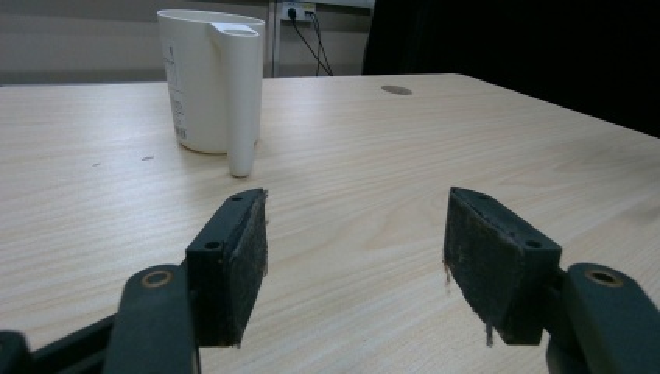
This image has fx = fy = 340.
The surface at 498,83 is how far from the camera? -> It's about 124.2 centimetres away.
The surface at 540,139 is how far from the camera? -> It's about 40.5 centimetres away.
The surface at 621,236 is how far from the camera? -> It's about 24.3 centimetres away.
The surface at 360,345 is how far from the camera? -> It's about 14.5 centimetres away.
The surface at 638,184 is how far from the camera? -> It's about 32.6 centimetres away.
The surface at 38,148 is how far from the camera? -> It's about 24.8 centimetres away.
